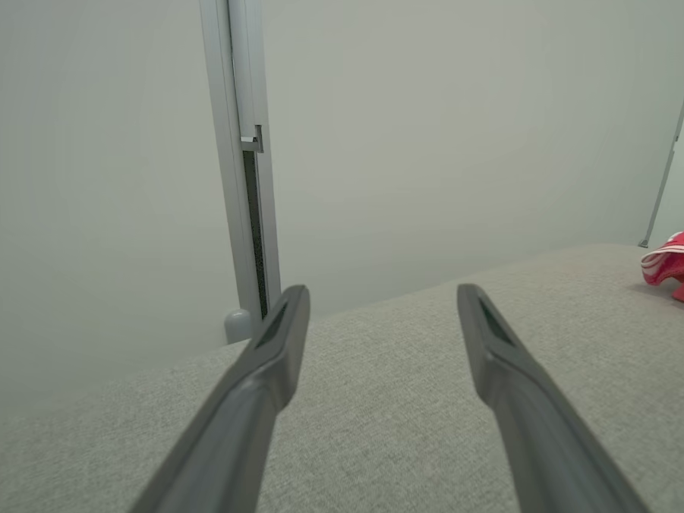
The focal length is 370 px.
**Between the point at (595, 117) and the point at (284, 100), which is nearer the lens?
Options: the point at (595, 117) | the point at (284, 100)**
the point at (284, 100)

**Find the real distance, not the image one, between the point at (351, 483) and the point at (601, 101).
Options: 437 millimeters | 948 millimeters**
948 millimeters

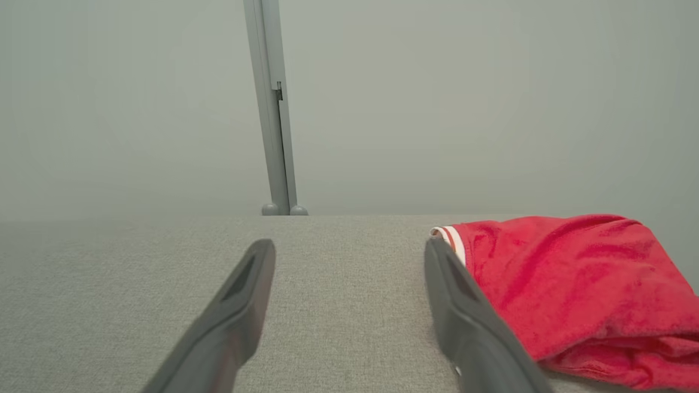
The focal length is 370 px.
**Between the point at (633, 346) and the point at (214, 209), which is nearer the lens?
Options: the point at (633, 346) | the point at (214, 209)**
the point at (633, 346)

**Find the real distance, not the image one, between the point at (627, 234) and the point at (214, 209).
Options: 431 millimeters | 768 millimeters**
768 millimeters

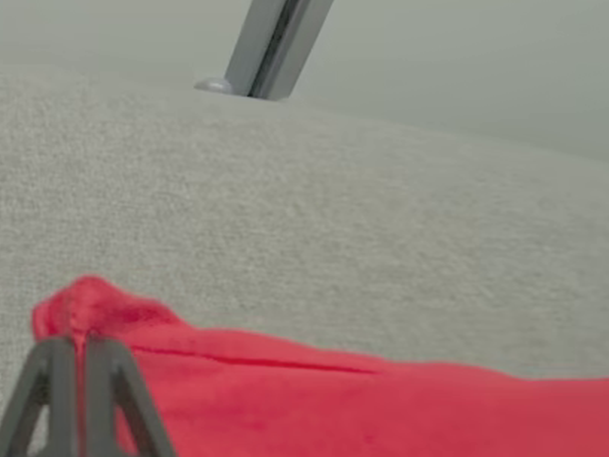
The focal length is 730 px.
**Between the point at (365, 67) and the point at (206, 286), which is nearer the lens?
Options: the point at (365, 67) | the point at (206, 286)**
the point at (206, 286)

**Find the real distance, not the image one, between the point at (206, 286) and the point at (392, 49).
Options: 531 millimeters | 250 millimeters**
531 millimeters

